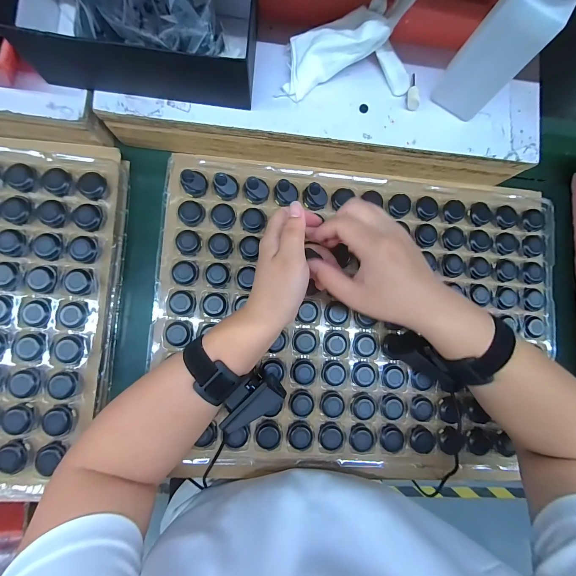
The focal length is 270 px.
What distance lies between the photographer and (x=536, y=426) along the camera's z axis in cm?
24.6

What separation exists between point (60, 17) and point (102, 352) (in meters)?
0.35

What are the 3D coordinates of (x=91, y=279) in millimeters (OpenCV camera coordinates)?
(-216, -9, 296)

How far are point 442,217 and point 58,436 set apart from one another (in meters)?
0.51

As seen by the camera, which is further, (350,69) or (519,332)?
(519,332)

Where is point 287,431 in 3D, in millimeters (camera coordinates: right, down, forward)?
(-1, 167, 315)

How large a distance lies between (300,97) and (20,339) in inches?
15.46

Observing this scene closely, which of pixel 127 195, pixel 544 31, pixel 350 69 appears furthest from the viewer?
pixel 127 195

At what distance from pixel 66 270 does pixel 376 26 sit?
0.40m

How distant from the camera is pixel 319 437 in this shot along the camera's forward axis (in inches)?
12.54

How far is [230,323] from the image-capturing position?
25.5cm

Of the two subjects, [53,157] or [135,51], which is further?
[53,157]

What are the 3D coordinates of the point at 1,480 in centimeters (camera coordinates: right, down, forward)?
(-28.5, 19.1, 26.9)

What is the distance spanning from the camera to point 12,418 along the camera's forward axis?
0.901 ft

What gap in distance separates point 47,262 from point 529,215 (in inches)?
23.52

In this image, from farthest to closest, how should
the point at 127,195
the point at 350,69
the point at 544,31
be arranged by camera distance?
the point at 127,195 > the point at 350,69 > the point at 544,31

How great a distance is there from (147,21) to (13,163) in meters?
0.23

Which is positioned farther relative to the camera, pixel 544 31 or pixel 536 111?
pixel 536 111

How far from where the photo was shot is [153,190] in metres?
0.35

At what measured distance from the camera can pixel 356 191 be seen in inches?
13.47

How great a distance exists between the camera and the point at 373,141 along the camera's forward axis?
0.30 meters

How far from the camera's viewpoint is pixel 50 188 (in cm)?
29.6

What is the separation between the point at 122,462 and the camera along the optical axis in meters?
0.23
